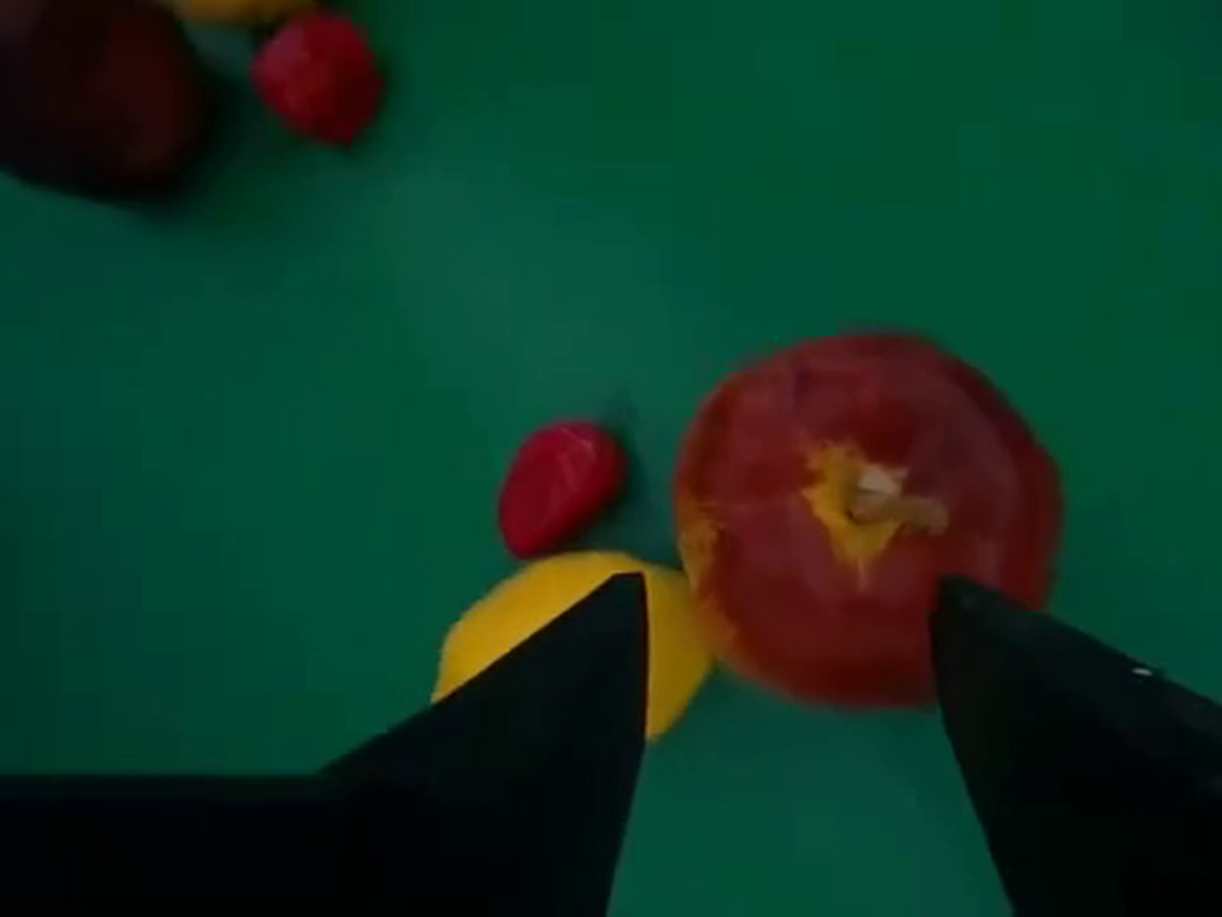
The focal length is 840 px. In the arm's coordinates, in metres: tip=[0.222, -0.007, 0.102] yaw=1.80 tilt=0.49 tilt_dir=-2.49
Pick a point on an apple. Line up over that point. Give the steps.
Apple: pixel (866, 518)
Spot straight below the gripper: (820, 592)
Gap right in the image ≈ 0.007 m
Gap up in the image ≈ 0.012 m
Image right, in the arm's axes = (cos(yaw), sin(yaw)) = (cos(1.80), sin(1.80)) = (-0.227, 0.974)
Image up, in the arm's axes = (-sin(yaw), cos(yaw)) = (-0.974, -0.227)
Move = gap right · image right + gap up · image up = 0.007 · (-0.227, 0.974) + 0.012 · (-0.974, -0.227) = (-0.013, 0.004) m
Goal = tip + move = (0.222, -0.007) + (-0.013, 0.004) = (0.209, -0.003) m
Length of the move = √((-0.013)² + 0.004²) = 0.014 m
Already lined up (within 0.02 m)? 0.014 < 0.02, so yes
